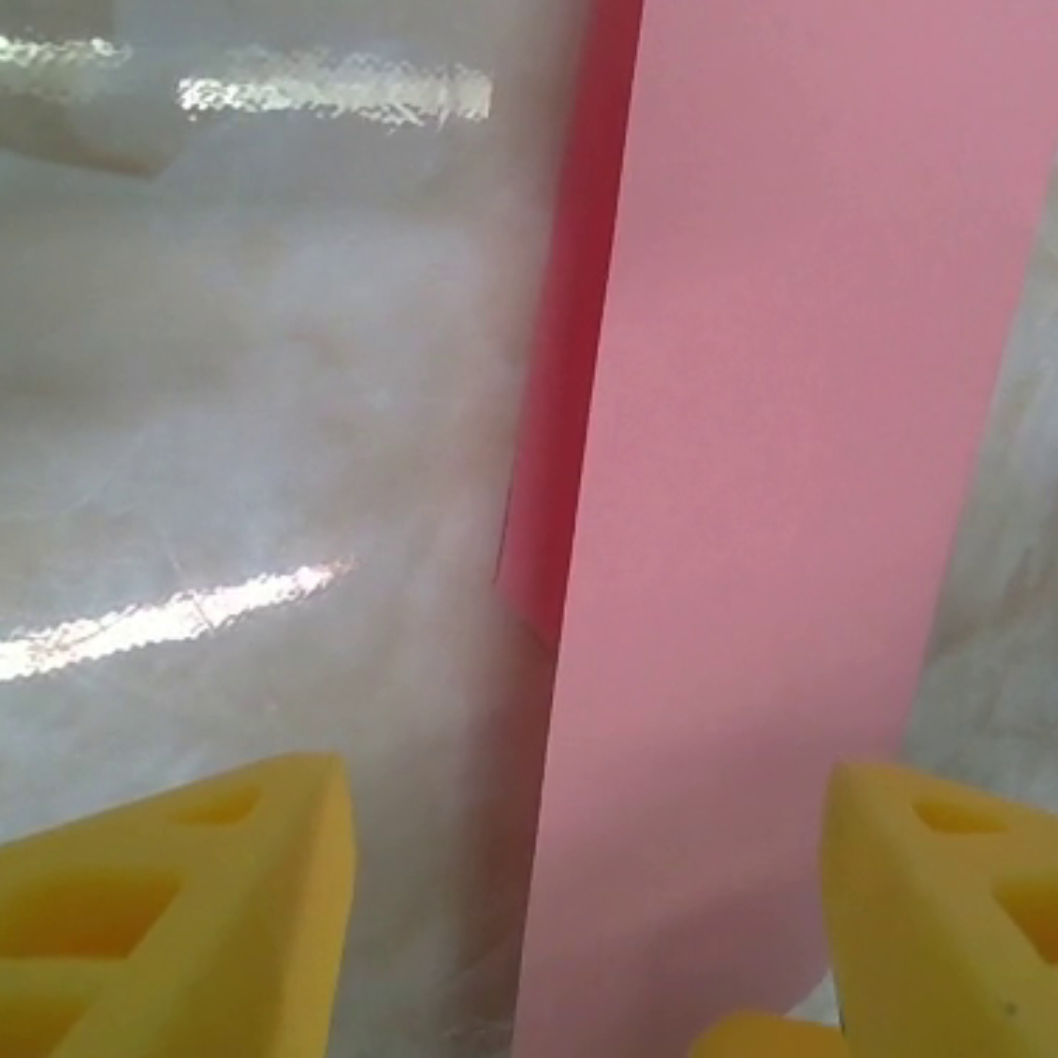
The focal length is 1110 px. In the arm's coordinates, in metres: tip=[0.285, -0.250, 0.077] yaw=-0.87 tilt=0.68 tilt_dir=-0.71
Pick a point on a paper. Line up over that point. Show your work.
Paper: pixel (781, 293)
Where the gripper would land: (282, 541)
Gap right in the image: about 0.067 m
Gap up in the image: about 0.026 m
Image right, in the arm's axes = (cos(yaw), sin(yaw)) = (cos(-0.87), sin(-0.87)) = (0.645, -0.764)
Image up, in the arm's axes = (-sin(yaw), cos(yaw)) = (0.764, 0.645)
Move = gap right * image right + gap up * image up = 0.067 * (0.645, -0.764) + 0.026 * (0.764, 0.645) = (0.063, -0.034) m
Target = tip + move = (0.285, -0.250) + (0.063, -0.034) = (0.348, -0.284) m
Distance to move = sqrt(0.063^2 + (-0.034)^2) = 0.072 m
Lined up before the move (within 0.02 m)? 0.072 >= 0.02, so no
